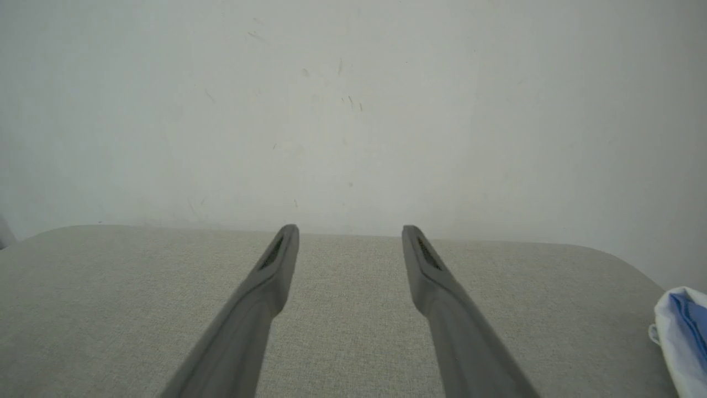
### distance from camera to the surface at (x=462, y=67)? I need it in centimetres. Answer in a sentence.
Looking through the camera, the surface at (x=462, y=67) is about 43.9 cm away.

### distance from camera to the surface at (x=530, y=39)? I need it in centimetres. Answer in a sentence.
Looking through the camera, the surface at (x=530, y=39) is about 40.8 cm away.

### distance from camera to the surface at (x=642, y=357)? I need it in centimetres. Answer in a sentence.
Looking through the camera, the surface at (x=642, y=357) is about 23.0 cm away.

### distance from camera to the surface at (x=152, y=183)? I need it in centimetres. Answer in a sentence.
Looking through the camera, the surface at (x=152, y=183) is about 63.7 cm away.

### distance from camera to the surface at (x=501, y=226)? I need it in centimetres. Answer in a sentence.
Looking through the camera, the surface at (x=501, y=226) is about 54.9 cm away.

